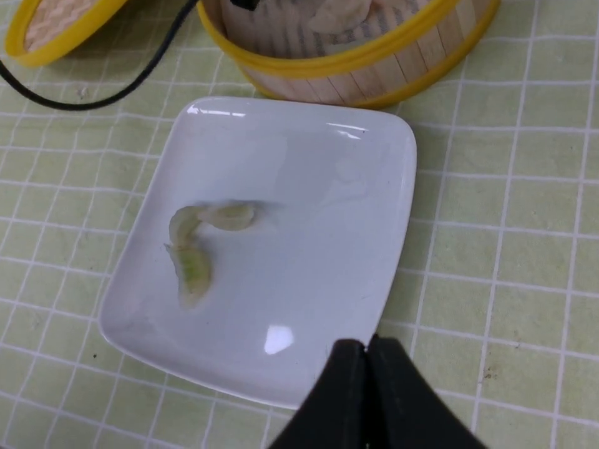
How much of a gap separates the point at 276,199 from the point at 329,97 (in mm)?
93

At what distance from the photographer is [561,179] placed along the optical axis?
38.4cm

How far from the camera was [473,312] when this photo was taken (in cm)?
37.8

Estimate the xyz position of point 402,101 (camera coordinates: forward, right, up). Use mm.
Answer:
(458, 84, 101)

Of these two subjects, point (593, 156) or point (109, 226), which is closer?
point (593, 156)

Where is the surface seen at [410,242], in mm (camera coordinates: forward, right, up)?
(414, 83, -13)

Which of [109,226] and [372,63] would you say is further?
[109,226]

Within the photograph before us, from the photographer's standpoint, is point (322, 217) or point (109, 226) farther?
point (109, 226)

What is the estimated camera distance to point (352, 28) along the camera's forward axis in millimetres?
473

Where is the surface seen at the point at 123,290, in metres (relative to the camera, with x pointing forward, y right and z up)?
(0.487, -0.146, -0.055)

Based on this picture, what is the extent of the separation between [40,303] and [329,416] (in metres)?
0.520

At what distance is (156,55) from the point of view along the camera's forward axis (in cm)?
59.1

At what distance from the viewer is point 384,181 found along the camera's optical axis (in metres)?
0.432

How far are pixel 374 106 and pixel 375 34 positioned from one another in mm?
58

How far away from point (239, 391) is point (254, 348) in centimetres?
3.3

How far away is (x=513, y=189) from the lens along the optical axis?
39.6cm

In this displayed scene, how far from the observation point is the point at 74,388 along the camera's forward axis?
1.616 feet

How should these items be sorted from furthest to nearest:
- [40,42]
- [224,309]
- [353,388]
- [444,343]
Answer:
[40,42] → [224,309] → [444,343] → [353,388]

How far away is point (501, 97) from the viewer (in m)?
0.424

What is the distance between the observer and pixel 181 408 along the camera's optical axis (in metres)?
0.445

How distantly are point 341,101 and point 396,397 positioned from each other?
0.392m

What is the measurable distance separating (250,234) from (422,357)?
0.172 m

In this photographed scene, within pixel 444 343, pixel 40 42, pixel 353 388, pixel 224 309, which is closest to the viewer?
pixel 353 388
